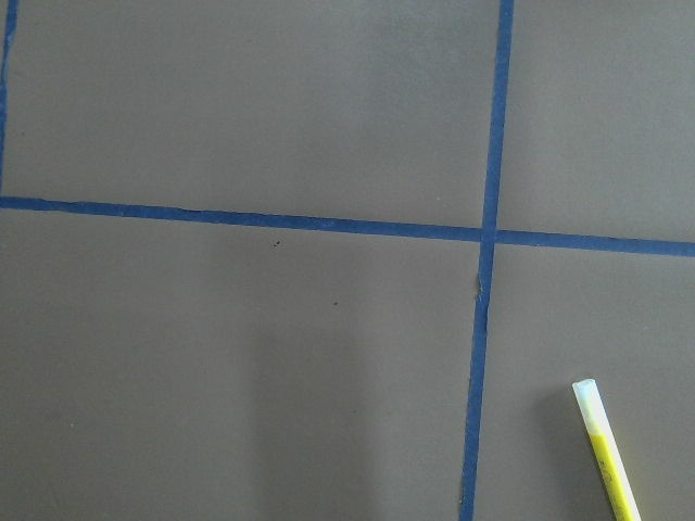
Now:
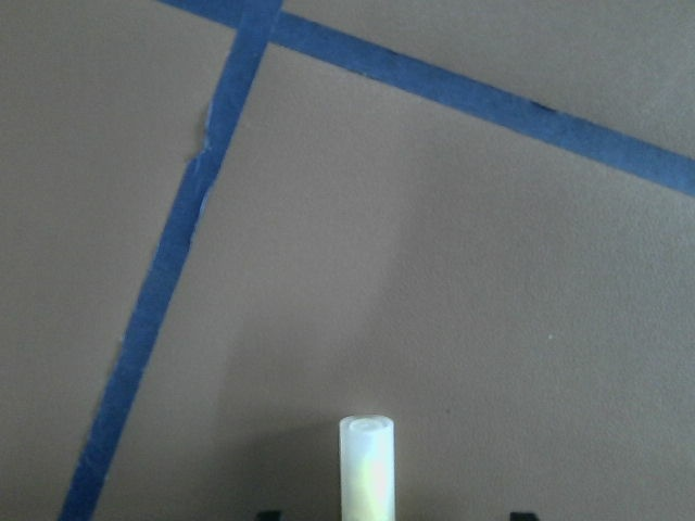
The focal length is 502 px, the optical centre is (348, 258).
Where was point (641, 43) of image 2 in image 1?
[645, 201]
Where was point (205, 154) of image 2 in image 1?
[482, 293]
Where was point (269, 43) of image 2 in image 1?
[495, 243]
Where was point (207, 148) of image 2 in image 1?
[482, 291]
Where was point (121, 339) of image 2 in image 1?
[469, 377]
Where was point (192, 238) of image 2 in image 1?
[486, 328]
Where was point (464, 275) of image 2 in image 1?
[602, 312]
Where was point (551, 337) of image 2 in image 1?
[646, 327]
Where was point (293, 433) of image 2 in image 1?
[552, 396]
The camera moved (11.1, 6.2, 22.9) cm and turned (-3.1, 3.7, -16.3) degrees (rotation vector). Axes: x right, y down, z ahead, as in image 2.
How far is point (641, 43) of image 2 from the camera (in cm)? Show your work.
Match in image 1: (645, 201)
Lens distortion: small
With the camera's turn undone = (645, 201) rotated by (3.1, -3.7, 16.3) degrees = (612, 255)
Disparity in y = 255 - 43 = 212 px
Pixels from centre = 255 - 258 = -3 px
Depth = (focal length * move down - pixels from centre * move ahead) / disparity = (502 * 6.2 - (-3) * 22.9) / 212 = (3112.4 - (-68.7)) / 212 = 3181.1 / 212 = 15.0 cm
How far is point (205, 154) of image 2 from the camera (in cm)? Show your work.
Match in image 1: (482, 293)
Lens distortion: small
With the camera's turn undone = (482, 293) rotated by (3.1, -3.7, 16.3) degrees = (437, 297)
Disparity in x = 437 - 205 = 232 px
Pixels from centre = 437 - 348 = 89 px
Depth = (focal length * move right - pixels from centre * move ahead) / disparity = (502 * 11.1 - 89 * 22.9) / 232 = (5572.2 - 2038.1) / 232 = 3534.1 / 232 = 15.2 cm
